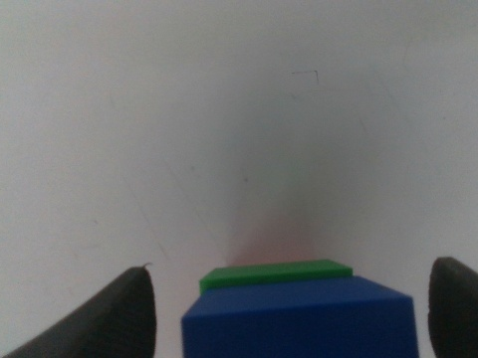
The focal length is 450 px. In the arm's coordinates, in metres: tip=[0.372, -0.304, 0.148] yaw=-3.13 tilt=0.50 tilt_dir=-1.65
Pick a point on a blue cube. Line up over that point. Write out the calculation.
Blue cube: at (299, 320)
Spot straight below the gripper: (282, 264)
Gap right in the image ≈ 0.001 m
Gap up in the image ≈ -0.011 m
Image right, in the arm's axes = (cos(yaw), sin(yaw)) = (cos(-3.13), sin(-3.13)) = (-1.000, -0.012)
Image up, in the arm's axes = (-sin(yaw), cos(yaw)) = (0.012, -1.000)
Move = gap right * image right + gap up * image up = 0.001 * (-1.000, -0.012) + (-0.011) * (0.012, -1.000) = (-0.001, 0.011) m
Goal = tip + move = (0.372, -0.304) + (-0.001, 0.011) = (0.371, -0.293) m
Length of the move = sqrt((-0.001)^2 + 0.011^2) = 0.011 m
Already lined up (within 0.02 m)? 0.011 < 0.02, so yes
